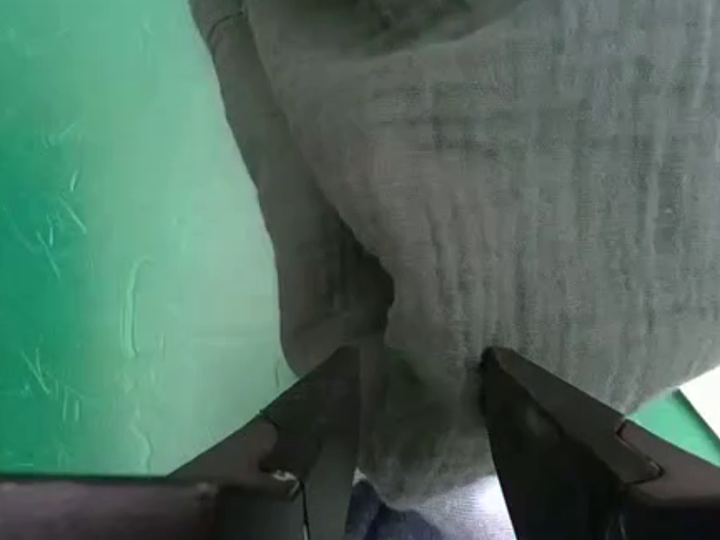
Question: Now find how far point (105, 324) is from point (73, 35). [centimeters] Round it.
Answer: Around 11 centimeters.

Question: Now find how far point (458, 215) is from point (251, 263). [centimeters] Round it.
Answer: Around 11 centimeters.

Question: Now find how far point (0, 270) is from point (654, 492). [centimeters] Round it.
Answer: Around 22 centimeters.

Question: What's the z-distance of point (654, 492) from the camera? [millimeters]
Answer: I'd say 54 millimeters.

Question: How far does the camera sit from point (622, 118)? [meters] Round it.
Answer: Roughly 0.11 meters from the viewpoint.

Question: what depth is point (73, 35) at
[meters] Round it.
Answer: About 0.21 meters from the camera.

